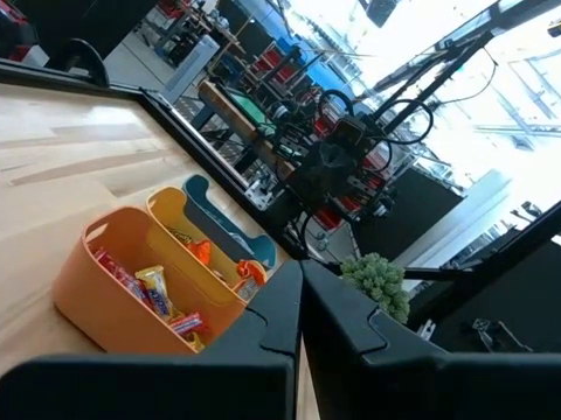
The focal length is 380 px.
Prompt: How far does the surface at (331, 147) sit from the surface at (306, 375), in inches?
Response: 13.3

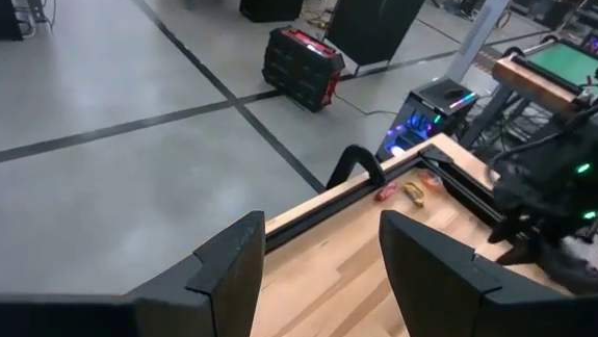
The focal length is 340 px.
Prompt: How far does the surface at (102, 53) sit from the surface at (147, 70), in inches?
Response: 13.2

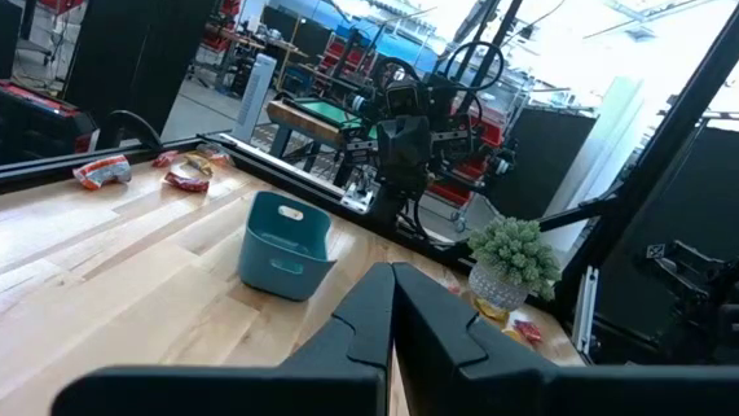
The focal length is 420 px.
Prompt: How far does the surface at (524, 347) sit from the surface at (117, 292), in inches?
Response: 14.5

